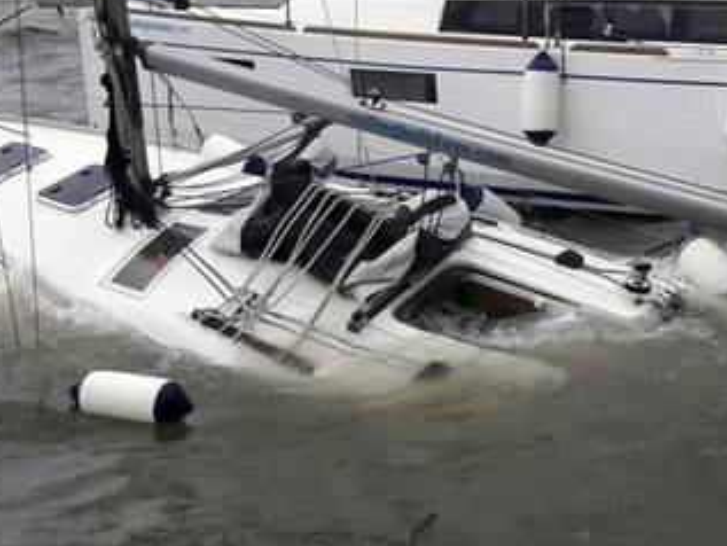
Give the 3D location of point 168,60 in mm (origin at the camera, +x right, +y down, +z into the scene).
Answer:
(-973, -1066, 6279)

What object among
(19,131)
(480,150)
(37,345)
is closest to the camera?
(480,150)

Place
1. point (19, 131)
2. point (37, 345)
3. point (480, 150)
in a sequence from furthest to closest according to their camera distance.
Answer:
point (19, 131) → point (37, 345) → point (480, 150)

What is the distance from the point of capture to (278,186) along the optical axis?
6.91 metres

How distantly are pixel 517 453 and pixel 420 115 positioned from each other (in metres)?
1.60

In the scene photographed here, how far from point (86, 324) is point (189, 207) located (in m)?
1.01

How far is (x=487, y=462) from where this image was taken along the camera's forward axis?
18.5 ft

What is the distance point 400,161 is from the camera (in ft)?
32.9

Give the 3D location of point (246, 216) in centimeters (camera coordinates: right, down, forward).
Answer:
(-64, -31, 689)

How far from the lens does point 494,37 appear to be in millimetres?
9743

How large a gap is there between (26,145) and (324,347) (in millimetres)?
3253

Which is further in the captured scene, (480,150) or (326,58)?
(326,58)

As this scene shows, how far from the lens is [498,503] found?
527 centimetres

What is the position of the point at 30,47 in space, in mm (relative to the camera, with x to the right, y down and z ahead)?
(-5884, -4026, 22428)

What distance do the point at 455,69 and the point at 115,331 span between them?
13.2 feet

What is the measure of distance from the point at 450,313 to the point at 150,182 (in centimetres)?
191

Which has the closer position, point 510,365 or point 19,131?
point 510,365

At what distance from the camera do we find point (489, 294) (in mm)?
6765

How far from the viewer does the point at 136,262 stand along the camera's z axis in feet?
23.2

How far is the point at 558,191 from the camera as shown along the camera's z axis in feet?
32.8

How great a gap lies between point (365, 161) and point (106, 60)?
12.0 ft

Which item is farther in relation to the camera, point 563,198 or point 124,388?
point 563,198

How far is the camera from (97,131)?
9.07 m
